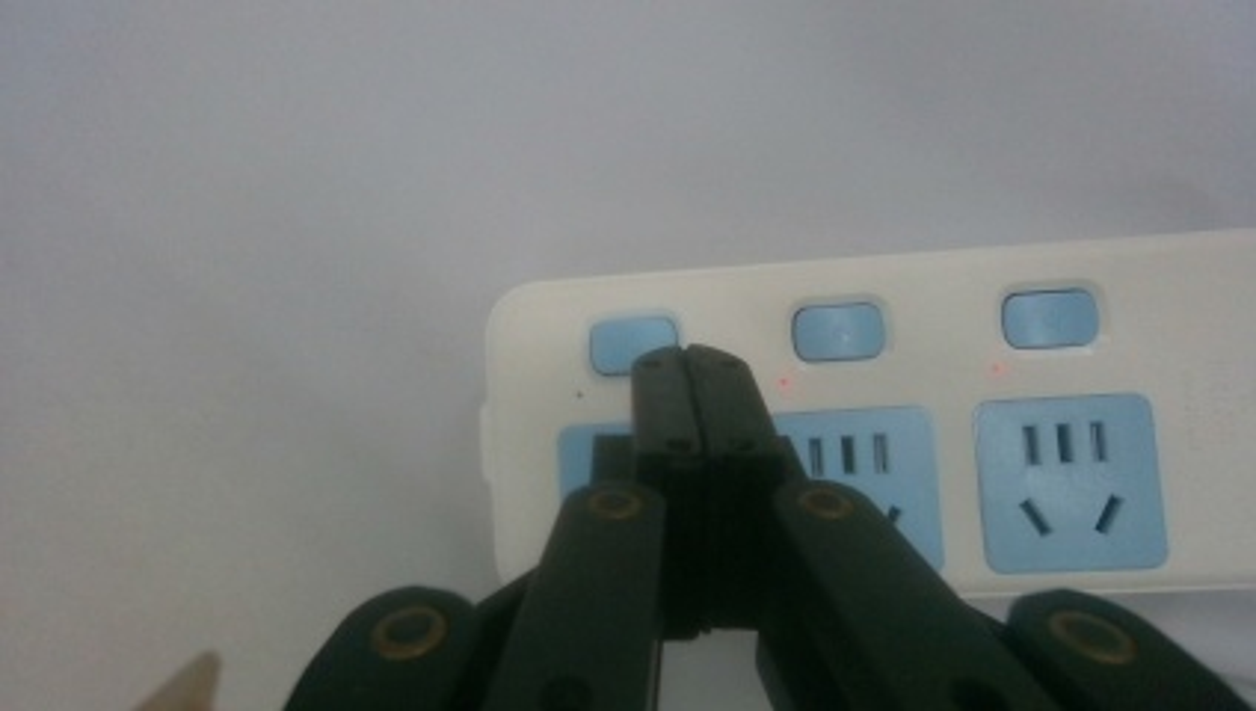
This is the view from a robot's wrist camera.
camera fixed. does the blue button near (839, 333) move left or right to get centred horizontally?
left
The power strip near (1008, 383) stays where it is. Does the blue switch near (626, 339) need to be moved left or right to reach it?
right
